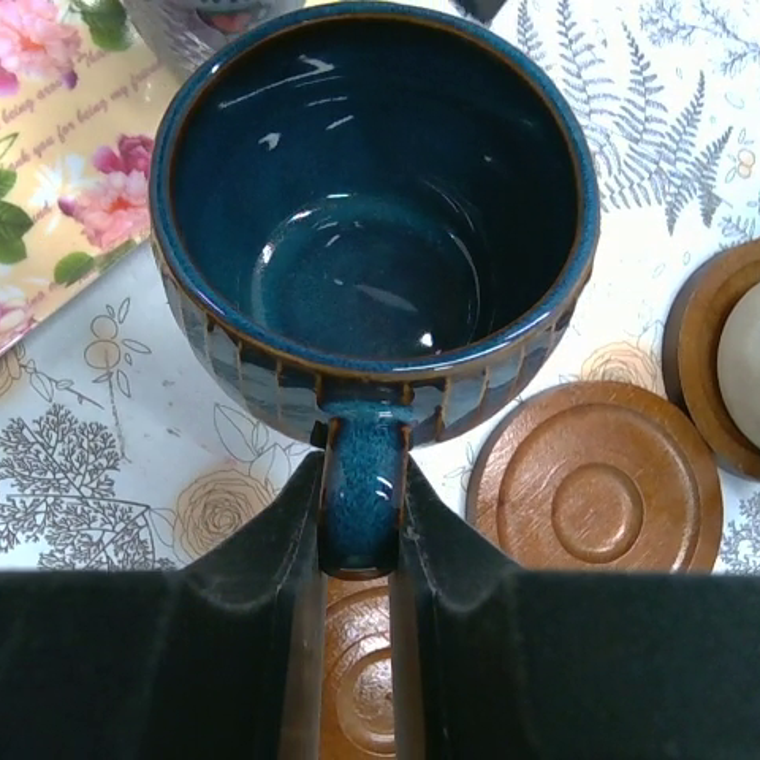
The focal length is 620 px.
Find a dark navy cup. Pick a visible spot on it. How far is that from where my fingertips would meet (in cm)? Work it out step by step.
Where the fingertips would meet: at (360, 467), depth ≈ 14.9 cm
Dark navy cup: at (374, 190), depth ≈ 15.3 cm
Ahead = object depth - fingertip depth = 15.3 - 14.9 = 0.4 cm
Right of the fingertips ≈ 0.3 cm
Down from the fingertips ≈ -6.7 cm
Total distance = √(ahead² + right² + down²) = √(0.4² + 0.3² + (-6.7)²) = 6.7 cm
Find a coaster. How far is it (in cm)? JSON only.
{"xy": [596, 478], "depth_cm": 25.3}
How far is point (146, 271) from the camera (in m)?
0.235
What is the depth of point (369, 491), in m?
0.106
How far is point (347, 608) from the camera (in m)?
0.232
